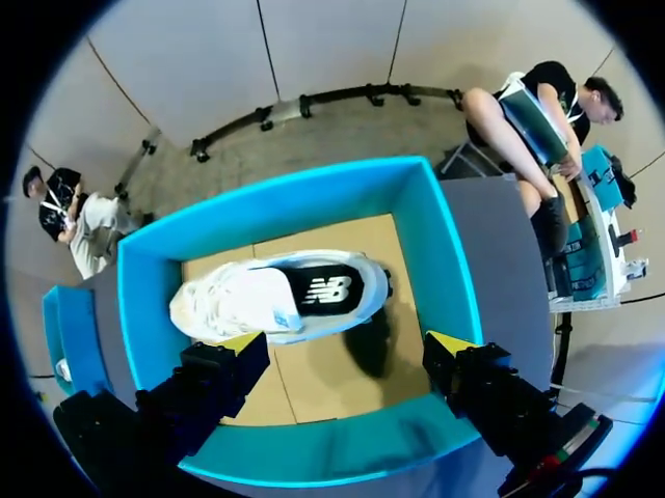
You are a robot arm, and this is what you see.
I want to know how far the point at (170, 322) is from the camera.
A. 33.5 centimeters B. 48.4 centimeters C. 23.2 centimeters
C. 23.2 centimeters
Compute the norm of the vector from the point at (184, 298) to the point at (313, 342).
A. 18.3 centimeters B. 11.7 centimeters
A. 18.3 centimeters
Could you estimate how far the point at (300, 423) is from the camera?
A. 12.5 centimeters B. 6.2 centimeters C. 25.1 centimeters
C. 25.1 centimeters
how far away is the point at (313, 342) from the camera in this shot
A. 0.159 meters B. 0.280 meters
B. 0.280 meters
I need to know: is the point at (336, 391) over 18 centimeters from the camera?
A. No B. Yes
B. Yes
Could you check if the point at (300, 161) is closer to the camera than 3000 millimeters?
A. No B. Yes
B. Yes
